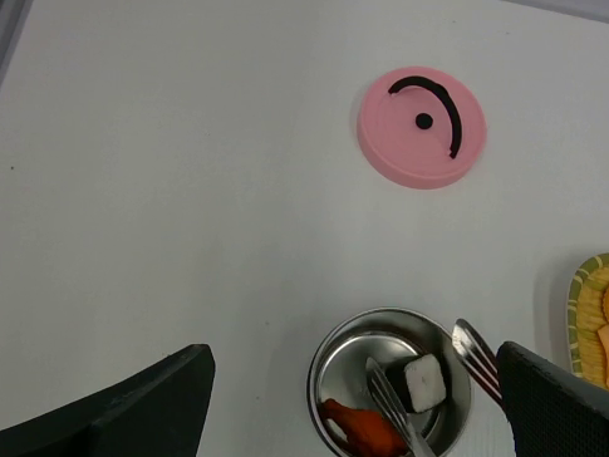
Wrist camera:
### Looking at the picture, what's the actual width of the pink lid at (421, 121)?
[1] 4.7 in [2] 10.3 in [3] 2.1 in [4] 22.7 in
1

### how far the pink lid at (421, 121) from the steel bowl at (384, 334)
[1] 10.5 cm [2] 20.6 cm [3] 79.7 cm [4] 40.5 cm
2

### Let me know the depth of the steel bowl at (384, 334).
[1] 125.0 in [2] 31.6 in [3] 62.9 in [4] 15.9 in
4

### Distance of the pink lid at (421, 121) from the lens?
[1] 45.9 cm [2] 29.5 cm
1

